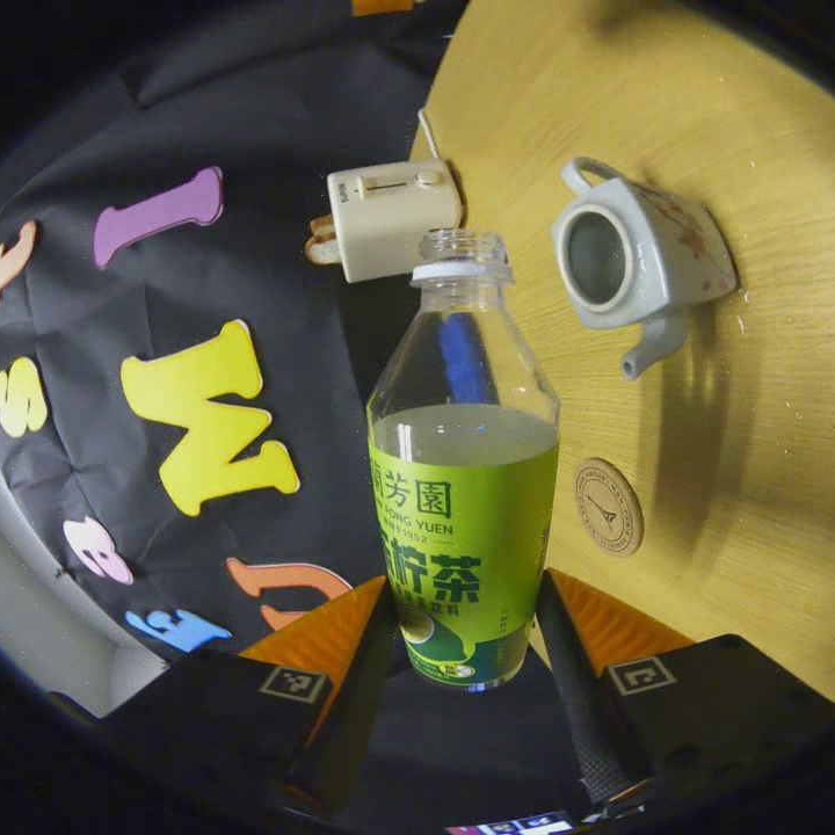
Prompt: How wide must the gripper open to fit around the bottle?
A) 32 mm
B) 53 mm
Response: B) 53 mm

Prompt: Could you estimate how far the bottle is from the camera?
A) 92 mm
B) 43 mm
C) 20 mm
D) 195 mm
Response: A) 92 mm

